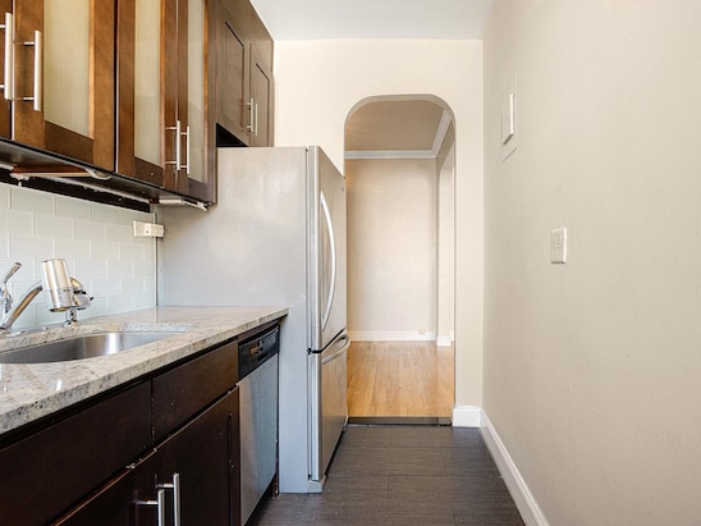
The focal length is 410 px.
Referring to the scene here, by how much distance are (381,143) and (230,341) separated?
14.4ft

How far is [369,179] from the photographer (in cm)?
573

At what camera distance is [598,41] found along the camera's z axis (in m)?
1.06

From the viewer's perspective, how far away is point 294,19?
2527 millimetres

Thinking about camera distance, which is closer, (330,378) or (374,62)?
(330,378)

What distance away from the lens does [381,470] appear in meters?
2.14

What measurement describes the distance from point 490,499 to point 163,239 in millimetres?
1973

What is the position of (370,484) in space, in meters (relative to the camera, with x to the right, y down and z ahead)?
(0.10, 1.10, 2.01)

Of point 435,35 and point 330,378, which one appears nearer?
point 330,378

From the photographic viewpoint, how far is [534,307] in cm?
161

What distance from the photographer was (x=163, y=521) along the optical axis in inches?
37.3

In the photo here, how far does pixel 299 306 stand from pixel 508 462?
4.18 ft

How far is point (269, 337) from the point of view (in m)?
1.79

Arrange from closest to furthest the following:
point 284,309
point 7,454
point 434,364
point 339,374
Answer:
point 7,454, point 284,309, point 339,374, point 434,364

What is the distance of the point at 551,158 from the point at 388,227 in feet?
13.9

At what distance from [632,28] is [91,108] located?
1.41 metres

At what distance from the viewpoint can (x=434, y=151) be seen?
549 cm

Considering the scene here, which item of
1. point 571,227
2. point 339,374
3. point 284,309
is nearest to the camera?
point 571,227

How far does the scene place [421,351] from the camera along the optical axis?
196 inches

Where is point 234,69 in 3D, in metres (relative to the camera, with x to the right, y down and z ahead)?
(-0.59, -0.99, 2.12)

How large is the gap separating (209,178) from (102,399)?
50.2 inches

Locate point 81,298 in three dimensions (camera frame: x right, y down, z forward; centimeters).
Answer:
(-84, 11, 133)
